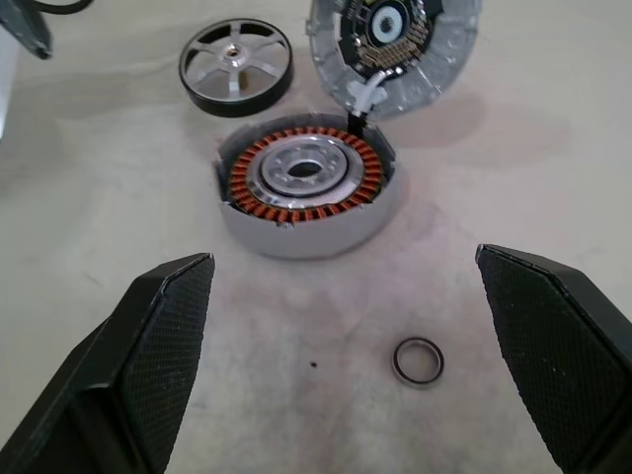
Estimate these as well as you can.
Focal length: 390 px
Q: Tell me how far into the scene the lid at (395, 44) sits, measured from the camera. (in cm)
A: Approx. 19.5 centimeters
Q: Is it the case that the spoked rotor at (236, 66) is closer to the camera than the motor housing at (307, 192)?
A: No
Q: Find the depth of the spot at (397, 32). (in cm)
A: Approx. 19.3 centimeters
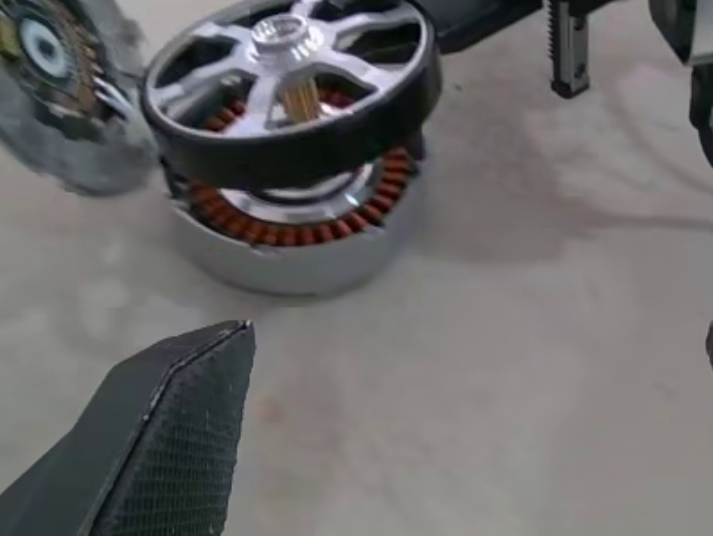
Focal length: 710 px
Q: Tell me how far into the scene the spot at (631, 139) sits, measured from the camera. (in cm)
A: Approx. 29.6 centimeters
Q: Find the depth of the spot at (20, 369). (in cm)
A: Approx. 23.2 centimeters
